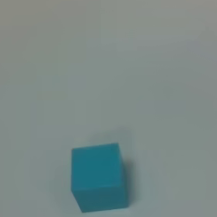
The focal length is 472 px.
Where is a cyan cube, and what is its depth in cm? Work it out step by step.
Position in the image: (100, 176)
Edge pixels: (94, 146), (102, 210)
Span in the image = sqrt((102 - 94)^2 + (210 - 146)^2) = 64 px
True span ≈ 5.5 cm
Depth = focal length * true span / span in the image = 472 * 5.5 / 64 = 40.6 cm
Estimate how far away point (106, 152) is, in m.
0.383
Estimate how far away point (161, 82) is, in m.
0.471
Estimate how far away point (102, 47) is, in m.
0.518
